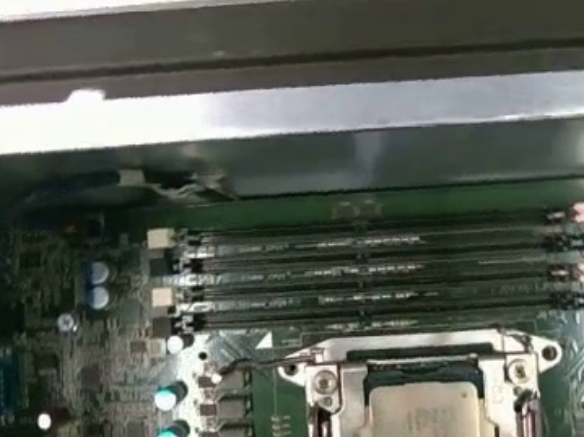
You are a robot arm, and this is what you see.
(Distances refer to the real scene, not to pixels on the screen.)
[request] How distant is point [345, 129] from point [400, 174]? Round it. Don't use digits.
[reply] Five inches
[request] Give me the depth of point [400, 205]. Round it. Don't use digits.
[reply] Nine inches
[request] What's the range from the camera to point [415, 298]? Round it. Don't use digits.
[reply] Nine inches
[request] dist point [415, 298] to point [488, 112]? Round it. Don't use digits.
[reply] Six inches
